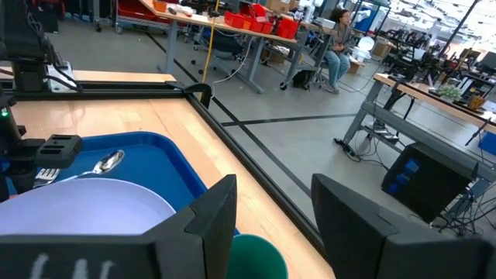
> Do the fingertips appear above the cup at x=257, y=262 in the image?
Yes.
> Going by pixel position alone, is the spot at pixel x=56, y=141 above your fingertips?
Yes.
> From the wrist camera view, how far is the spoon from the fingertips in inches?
Roughly 16.1 inches.
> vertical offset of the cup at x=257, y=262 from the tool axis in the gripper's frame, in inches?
Down 7.2 inches.
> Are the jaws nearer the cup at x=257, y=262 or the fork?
The cup.
